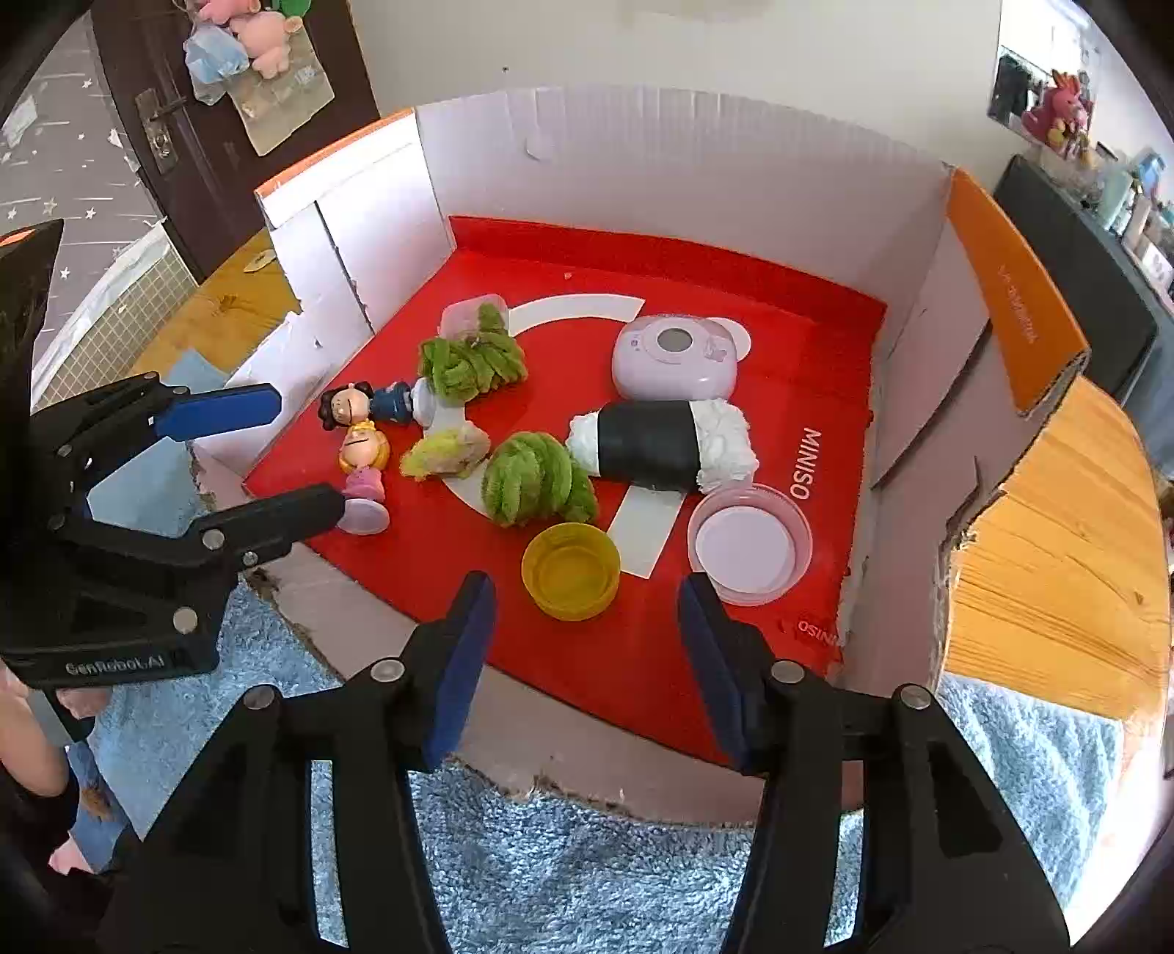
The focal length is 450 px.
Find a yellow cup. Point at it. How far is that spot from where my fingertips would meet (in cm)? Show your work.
Where the fingertips would meet: at (588, 594), depth ~ 12.9 cm
Yellow cup: at (571, 571), depth ~ 13.9 cm
Ahead = object depth - fingertip depth = 13.9 - 12.9 = 1.0 cm
Right of the fingertips ~ -0.5 cm
Down from the fingertips ~ -0.5 cm
Distance = sqrt(ahead**2 + right**2 + down**2) = sqrt(1.0**2 + (-0.5)**2 + (-0.5)**2) = 1.2 cm
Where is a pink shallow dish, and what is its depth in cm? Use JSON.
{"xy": [749, 547], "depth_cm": 13.8}
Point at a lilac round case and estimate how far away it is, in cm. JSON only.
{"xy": [676, 357], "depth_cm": 16.7}
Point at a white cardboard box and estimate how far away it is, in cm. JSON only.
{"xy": [661, 147], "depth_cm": 16.8}
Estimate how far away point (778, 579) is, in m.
0.132
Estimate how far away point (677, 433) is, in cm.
15.3
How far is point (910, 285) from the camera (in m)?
0.153
